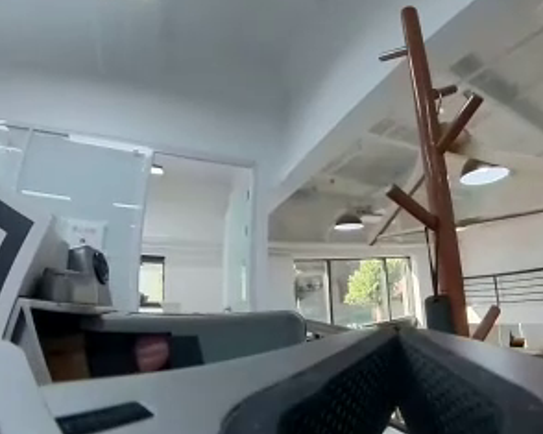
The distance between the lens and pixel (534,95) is 2.6 m.
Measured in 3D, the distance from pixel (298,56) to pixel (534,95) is 3.5 m.
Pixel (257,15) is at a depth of 2.6 m.
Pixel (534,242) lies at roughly 4.0 m from the camera.
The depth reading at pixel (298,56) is 2.7 m.
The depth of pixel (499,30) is 0.7 m.
